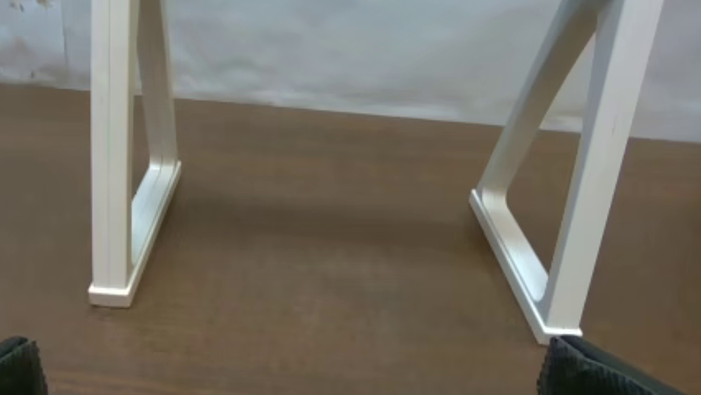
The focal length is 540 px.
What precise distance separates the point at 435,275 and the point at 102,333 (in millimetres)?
229

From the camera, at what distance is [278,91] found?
61.8cm

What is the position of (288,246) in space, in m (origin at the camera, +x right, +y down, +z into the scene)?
(-0.047, 0.036, 0.406)

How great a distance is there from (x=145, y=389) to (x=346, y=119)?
0.40 metres

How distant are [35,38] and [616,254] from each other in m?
0.61

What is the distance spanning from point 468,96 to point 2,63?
0.54 meters

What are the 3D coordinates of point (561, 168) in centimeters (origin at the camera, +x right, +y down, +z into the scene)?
(21.9, -3.1, 59.0)

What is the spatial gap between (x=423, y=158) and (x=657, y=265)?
8.64 inches

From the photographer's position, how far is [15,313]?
30.6 cm

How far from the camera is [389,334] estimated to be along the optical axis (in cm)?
34.6

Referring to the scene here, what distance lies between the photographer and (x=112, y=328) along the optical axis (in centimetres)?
31.0

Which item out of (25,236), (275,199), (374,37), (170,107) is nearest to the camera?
(25,236)

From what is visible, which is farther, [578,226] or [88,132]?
[88,132]

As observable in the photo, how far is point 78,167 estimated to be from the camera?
1.476 ft

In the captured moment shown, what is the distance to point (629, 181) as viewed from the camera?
0.59 metres

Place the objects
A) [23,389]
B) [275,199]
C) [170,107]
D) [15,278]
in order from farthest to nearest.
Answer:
[275,199], [170,107], [15,278], [23,389]

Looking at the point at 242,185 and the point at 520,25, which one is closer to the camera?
the point at 242,185

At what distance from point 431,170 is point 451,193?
0.138 feet

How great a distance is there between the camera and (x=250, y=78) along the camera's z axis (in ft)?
1.99

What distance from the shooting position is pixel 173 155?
1.440ft

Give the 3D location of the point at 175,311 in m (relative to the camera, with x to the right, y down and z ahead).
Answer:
(-0.110, 0.072, 0.330)

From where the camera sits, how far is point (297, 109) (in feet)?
2.05

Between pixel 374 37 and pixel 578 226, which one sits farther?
pixel 374 37
